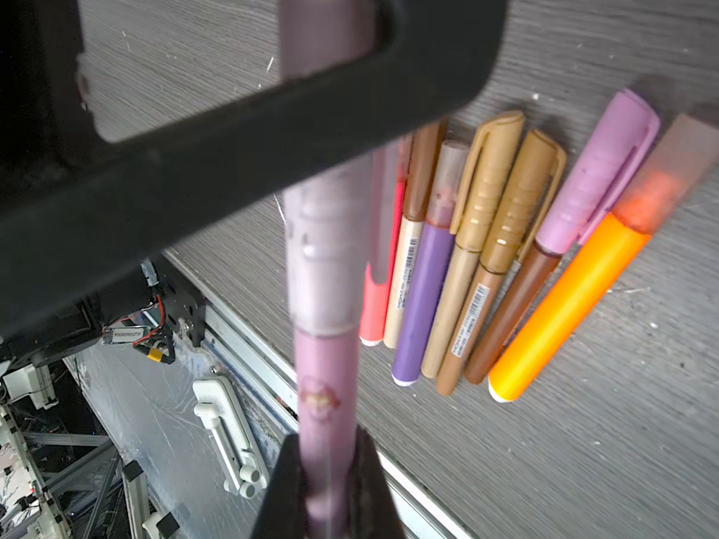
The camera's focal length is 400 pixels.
1. Please, the length of the orange pen seen at (x=695, y=142)? Answer in a sentence.
That's around 5.1 in.
2. Not the pixel distance, the real one: how far is the purple cap seen at (x=624, y=132) from the orange pen seen at (x=695, y=142)? Tell me briefly.
Close to 0.7 in.
